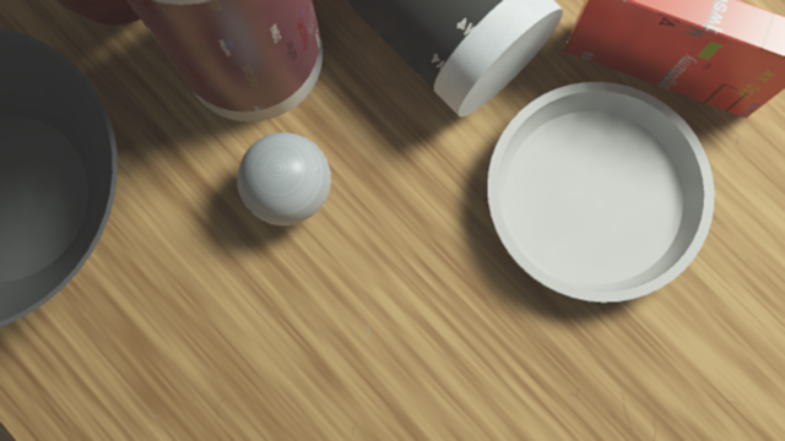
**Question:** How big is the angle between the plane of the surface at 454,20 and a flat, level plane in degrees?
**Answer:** 25

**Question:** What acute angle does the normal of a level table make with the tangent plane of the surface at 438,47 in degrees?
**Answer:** 41

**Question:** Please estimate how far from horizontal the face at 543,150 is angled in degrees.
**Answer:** 0

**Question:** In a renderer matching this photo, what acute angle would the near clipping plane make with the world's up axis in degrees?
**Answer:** 79

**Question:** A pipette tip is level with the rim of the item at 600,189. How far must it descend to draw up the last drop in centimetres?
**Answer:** 1.3

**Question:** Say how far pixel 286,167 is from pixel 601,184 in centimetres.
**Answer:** 14.0

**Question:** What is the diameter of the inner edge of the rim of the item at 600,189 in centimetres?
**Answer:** 8.8

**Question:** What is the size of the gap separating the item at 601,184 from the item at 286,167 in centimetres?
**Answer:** 6.7

